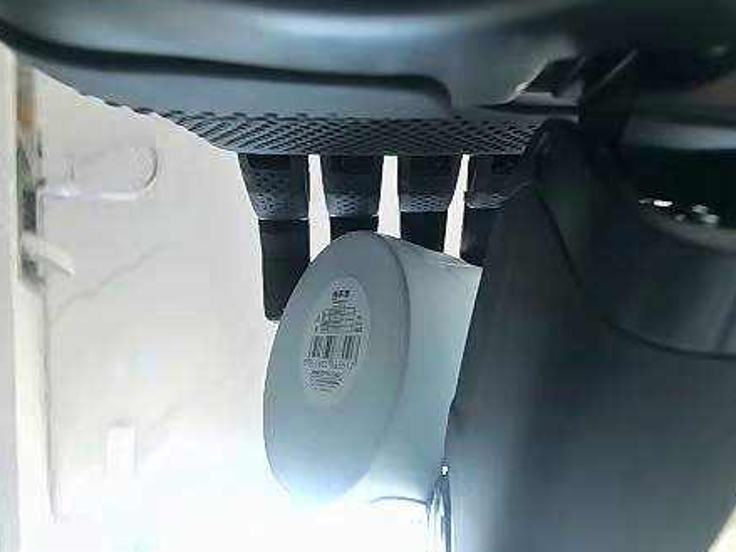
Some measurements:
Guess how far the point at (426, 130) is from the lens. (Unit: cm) 8.9 cm
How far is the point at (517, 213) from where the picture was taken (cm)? 6.6 cm
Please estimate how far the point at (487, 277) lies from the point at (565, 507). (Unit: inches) 1.2 in
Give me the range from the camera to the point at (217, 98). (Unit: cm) 6.6 cm
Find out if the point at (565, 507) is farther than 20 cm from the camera no
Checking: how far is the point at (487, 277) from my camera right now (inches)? 2.8 in
